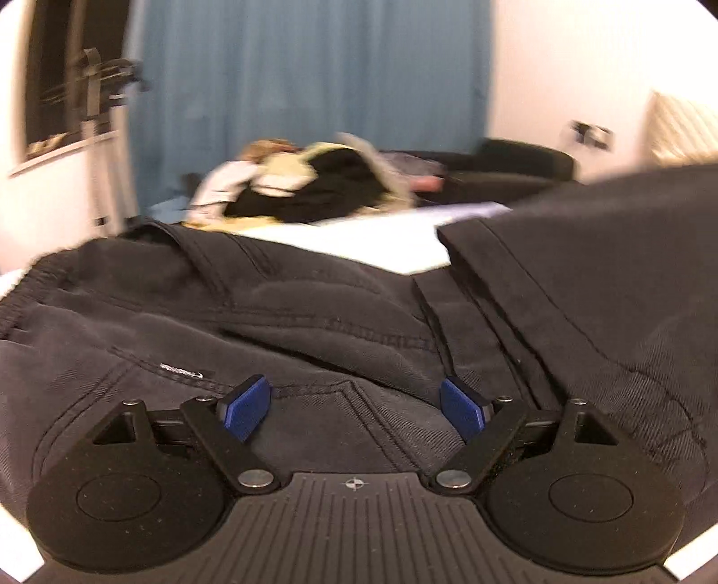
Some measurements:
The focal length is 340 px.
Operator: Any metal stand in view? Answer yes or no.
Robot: yes
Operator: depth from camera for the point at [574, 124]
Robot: approx. 40.0 inches
